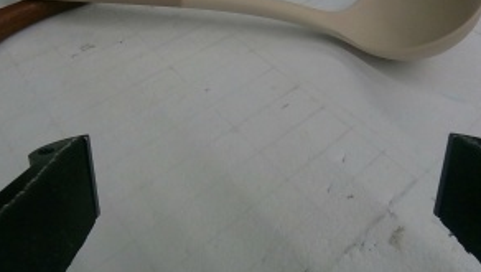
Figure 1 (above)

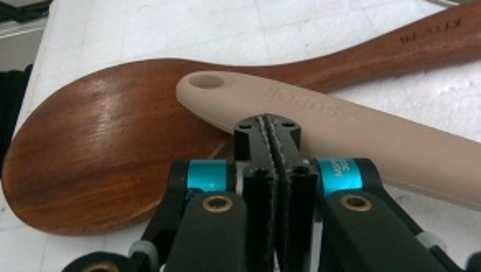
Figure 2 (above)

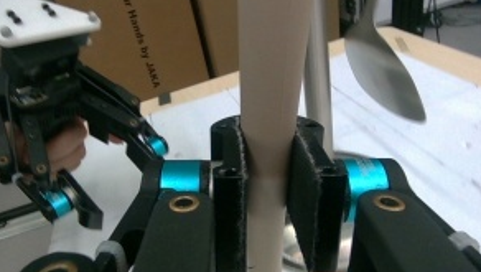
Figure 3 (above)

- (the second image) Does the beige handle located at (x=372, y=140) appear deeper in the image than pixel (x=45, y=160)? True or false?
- False
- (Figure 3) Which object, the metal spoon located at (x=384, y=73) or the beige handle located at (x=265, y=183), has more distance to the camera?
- The metal spoon
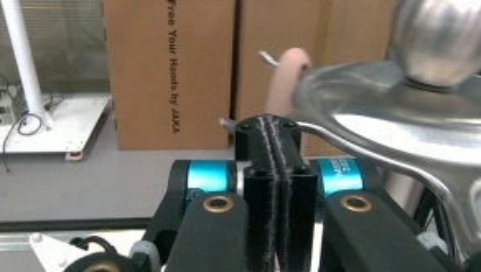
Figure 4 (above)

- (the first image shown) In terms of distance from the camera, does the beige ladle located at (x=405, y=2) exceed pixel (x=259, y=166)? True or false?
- True
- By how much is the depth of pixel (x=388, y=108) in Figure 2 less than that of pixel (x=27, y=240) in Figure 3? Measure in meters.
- 1.156 m
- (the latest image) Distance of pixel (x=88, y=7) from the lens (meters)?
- ~2.327 m
